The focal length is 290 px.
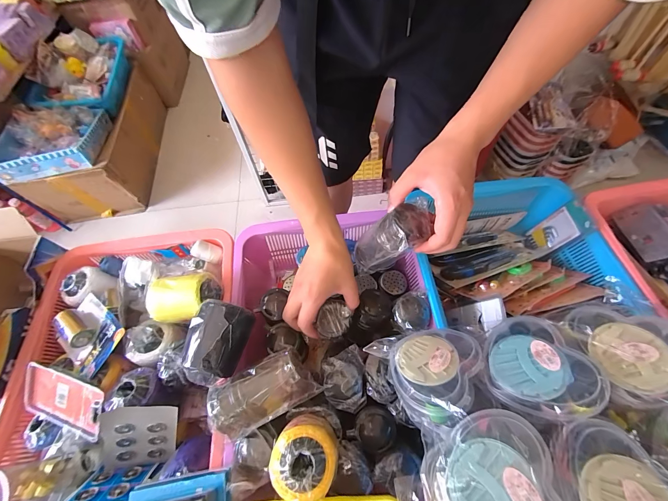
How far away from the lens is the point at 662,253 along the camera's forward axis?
0.474 metres

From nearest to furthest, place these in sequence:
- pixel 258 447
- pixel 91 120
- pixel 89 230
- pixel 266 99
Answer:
pixel 266 99 < pixel 258 447 < pixel 91 120 < pixel 89 230

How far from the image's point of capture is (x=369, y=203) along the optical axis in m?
1.249

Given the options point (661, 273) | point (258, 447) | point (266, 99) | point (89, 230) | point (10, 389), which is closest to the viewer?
point (266, 99)

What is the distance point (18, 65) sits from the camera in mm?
1045

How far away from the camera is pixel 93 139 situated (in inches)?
41.71

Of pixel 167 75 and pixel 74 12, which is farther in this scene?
pixel 167 75

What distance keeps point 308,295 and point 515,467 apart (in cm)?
26.8

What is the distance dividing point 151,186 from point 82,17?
0.727 m

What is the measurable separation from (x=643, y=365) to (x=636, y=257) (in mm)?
339

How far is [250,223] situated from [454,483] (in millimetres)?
1099

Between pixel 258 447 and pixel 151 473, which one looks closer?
pixel 258 447

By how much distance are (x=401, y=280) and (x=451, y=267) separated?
10.0cm

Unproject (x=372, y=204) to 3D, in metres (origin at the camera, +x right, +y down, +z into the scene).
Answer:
(0.164, -0.198, 1.242)

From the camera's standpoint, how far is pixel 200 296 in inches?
16.69

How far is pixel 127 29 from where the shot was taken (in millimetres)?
1263

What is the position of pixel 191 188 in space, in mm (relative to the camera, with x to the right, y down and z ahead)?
(-649, -284, 1324)

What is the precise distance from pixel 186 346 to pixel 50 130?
3.915 feet

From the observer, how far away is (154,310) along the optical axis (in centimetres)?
43.3

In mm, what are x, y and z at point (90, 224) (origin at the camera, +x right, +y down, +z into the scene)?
(-1044, -112, 1245)

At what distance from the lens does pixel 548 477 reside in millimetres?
224

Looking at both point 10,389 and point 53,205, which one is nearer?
point 10,389

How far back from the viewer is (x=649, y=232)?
19.69 inches
